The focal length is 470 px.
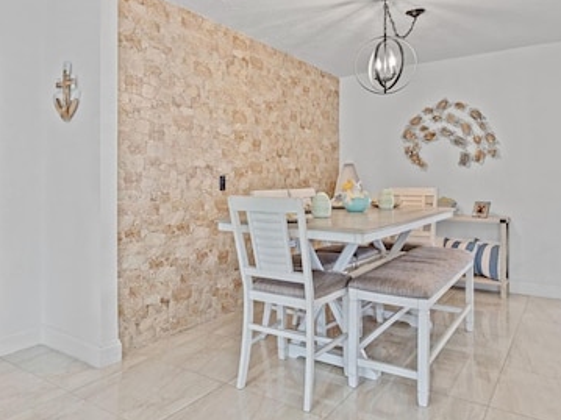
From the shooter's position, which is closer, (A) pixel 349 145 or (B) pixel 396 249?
(B) pixel 396 249

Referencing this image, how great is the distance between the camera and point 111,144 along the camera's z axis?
2.73m

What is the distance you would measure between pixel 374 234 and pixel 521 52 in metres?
3.45

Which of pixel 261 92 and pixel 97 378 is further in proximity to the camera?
pixel 261 92

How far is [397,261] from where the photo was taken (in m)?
3.06

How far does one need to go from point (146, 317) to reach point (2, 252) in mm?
1024

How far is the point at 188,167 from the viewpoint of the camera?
3.39 meters

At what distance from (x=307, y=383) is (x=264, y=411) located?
24 centimetres

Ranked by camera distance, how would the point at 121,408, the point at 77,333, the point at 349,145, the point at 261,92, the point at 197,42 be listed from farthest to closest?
the point at 349,145 → the point at 261,92 → the point at 197,42 → the point at 77,333 → the point at 121,408

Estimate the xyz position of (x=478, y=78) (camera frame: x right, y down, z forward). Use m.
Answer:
(1.97, -1.34, 4.94)

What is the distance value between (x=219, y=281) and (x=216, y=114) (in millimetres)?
1350

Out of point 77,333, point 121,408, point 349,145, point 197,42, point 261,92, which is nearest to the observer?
point 121,408

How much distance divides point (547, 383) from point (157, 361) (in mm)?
2166

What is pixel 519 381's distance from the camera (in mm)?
2758

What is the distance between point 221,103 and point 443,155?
266cm

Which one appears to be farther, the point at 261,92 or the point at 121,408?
the point at 261,92

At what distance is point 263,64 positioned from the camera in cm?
425

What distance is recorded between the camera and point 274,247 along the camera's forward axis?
2.42 metres

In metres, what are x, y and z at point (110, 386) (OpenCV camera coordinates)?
(-0.93, 0.95, 2.48)

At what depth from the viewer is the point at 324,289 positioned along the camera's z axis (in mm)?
2501

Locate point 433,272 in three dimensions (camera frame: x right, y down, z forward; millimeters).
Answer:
(843, 343, 2788)

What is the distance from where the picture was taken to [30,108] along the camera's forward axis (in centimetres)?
290

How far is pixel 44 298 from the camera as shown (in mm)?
3038
